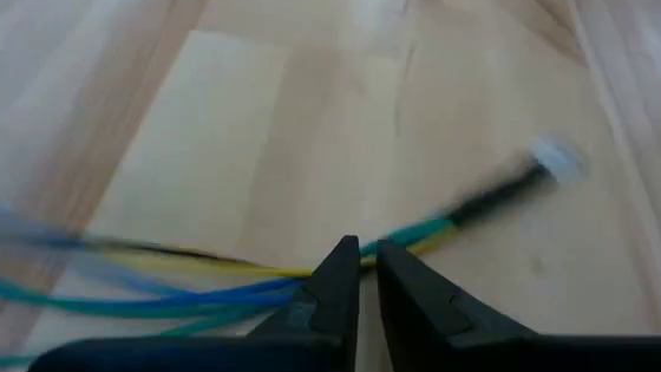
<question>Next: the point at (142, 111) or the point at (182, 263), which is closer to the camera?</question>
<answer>the point at (182, 263)</answer>
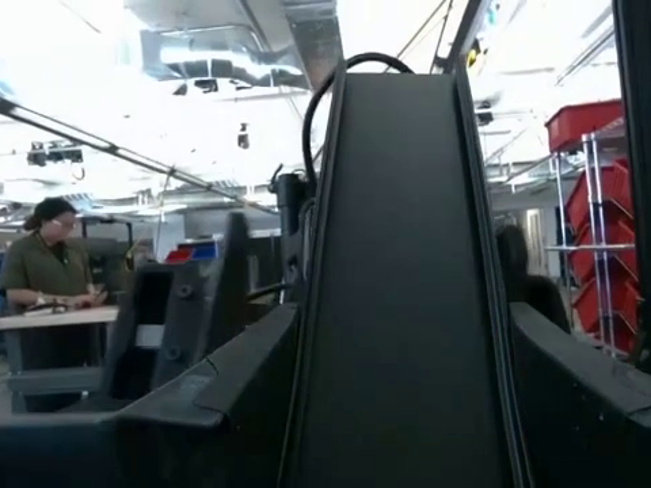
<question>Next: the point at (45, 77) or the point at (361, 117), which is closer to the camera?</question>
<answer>the point at (361, 117)</answer>
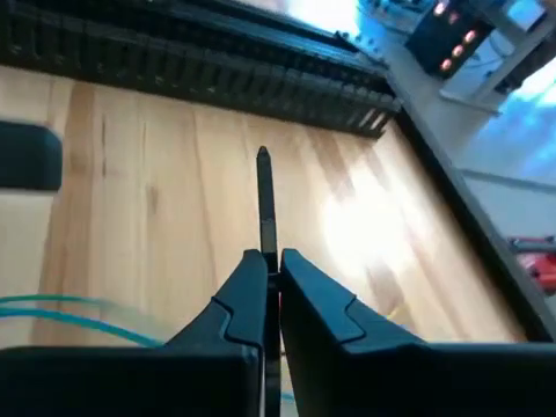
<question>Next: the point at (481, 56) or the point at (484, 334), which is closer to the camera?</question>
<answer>the point at (484, 334)</answer>
